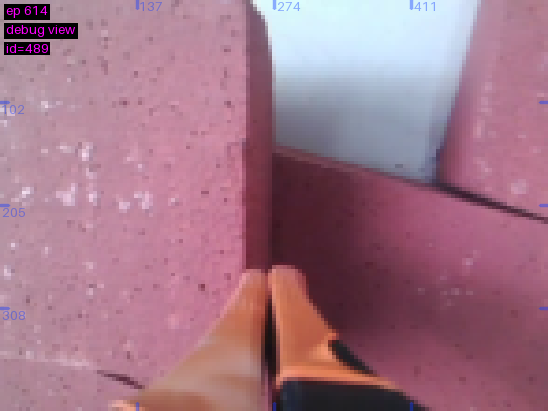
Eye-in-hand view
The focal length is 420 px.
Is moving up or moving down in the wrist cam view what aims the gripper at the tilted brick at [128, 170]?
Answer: Up.
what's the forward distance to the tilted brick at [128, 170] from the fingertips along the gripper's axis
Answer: 0.8 inches.
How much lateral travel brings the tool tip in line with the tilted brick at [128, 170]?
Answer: Left by 1.7 inches.
